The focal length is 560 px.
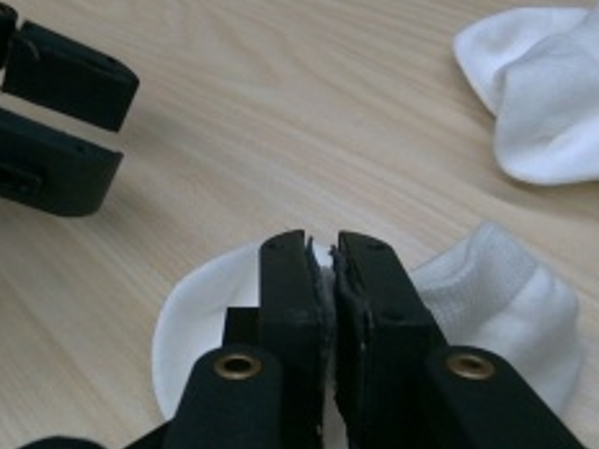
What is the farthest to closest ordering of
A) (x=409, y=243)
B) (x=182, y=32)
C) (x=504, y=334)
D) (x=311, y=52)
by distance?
(x=182, y=32), (x=311, y=52), (x=409, y=243), (x=504, y=334)

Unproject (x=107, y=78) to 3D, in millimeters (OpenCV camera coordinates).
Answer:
(-64, -48, 184)

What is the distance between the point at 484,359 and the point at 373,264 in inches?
0.96

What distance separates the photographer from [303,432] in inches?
2.94

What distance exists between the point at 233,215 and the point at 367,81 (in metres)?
0.08

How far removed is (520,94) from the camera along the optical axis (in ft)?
0.59

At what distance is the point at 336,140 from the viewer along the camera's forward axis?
0.701 feet

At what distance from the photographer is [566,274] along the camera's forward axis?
170 mm

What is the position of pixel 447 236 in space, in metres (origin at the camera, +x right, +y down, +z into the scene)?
(0.047, 0.004, 0.182)

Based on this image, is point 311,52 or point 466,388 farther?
point 311,52

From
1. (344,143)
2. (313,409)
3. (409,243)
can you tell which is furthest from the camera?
(344,143)

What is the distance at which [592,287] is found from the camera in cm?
16.6

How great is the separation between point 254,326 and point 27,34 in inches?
5.54

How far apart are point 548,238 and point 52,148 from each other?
0.15 m

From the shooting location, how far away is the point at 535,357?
122 millimetres

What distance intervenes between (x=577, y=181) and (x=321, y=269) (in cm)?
12.9

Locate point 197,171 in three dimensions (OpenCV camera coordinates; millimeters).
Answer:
(-39, -20, 213)

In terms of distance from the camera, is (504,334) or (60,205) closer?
(504,334)

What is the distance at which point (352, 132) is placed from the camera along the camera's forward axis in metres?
0.21

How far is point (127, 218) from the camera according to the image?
20.3 cm

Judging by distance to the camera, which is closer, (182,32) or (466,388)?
(466,388)

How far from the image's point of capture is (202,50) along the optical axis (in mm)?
258

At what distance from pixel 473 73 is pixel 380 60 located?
0.04m
